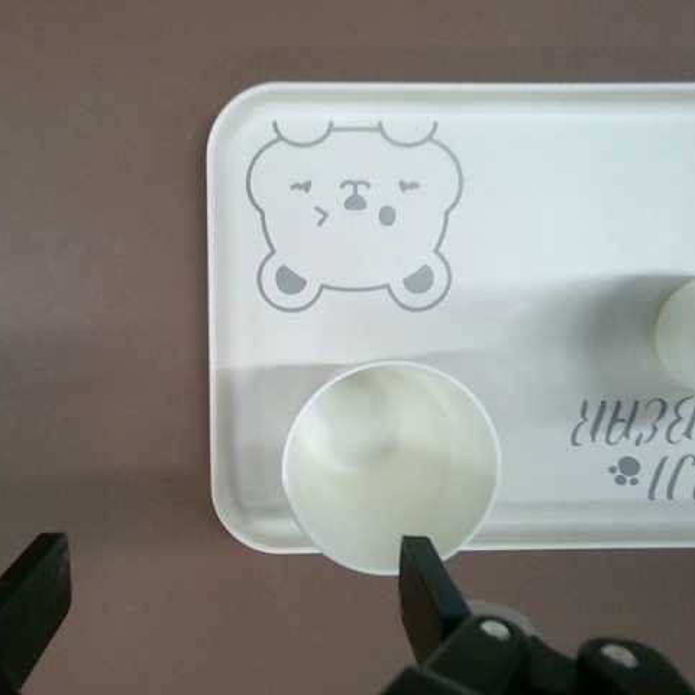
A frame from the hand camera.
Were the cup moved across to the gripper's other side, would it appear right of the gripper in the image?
no

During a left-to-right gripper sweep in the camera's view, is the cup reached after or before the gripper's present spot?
after

